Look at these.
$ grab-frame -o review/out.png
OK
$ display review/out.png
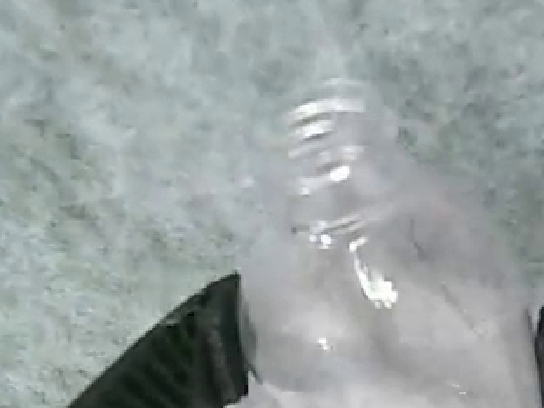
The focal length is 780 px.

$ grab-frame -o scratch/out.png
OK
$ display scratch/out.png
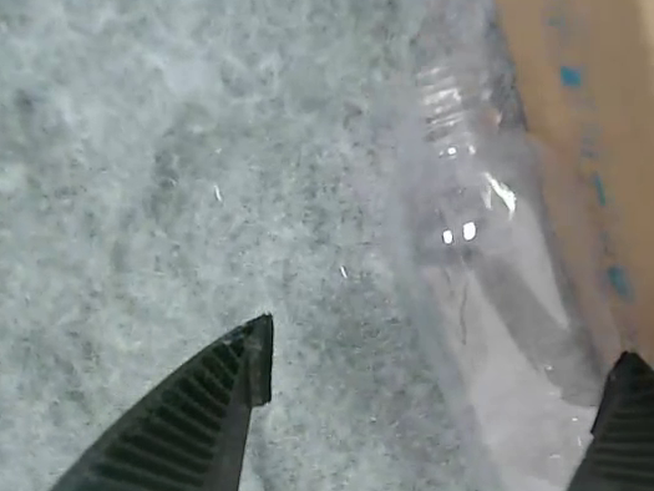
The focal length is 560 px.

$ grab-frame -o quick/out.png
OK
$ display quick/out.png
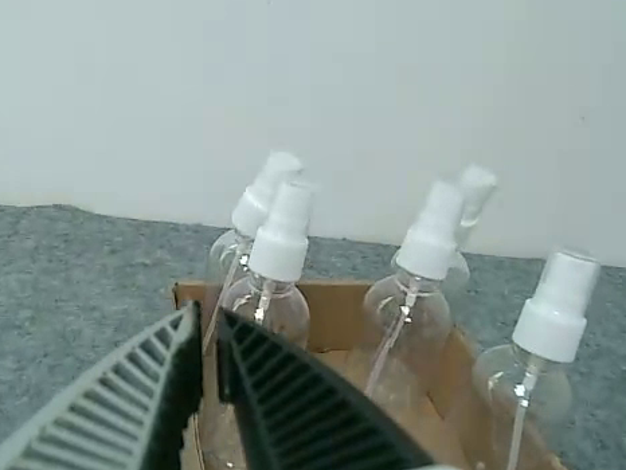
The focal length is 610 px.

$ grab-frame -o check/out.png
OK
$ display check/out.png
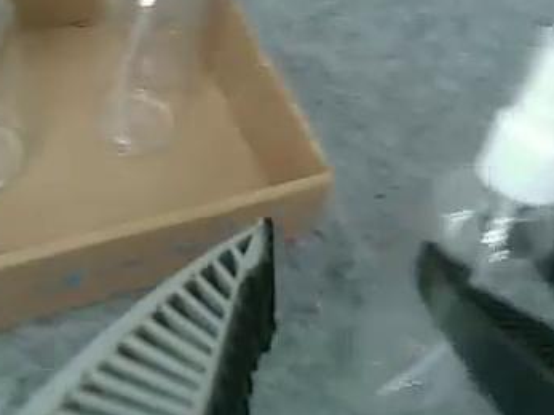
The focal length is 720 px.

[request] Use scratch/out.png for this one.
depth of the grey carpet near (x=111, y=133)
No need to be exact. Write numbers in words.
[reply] thirteen centimetres
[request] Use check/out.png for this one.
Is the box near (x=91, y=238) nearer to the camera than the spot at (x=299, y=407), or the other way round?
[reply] the box near (x=91, y=238)
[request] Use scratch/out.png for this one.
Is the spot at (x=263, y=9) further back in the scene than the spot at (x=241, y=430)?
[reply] yes
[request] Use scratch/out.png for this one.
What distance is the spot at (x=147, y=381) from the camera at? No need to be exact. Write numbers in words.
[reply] fifteen centimetres
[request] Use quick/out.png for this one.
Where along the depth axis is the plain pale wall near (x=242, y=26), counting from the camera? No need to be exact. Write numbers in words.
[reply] forty-three centimetres
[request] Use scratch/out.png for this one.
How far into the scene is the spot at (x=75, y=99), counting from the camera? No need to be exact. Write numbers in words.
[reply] thirteen centimetres
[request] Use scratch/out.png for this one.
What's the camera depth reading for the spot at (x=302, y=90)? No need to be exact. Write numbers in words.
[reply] thirteen centimetres
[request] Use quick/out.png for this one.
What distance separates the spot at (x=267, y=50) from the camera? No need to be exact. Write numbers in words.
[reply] forty-four centimetres
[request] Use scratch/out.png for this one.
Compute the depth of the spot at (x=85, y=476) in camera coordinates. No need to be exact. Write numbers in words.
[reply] eight centimetres
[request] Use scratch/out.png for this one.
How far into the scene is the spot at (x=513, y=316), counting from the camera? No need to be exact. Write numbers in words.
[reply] sixteen centimetres
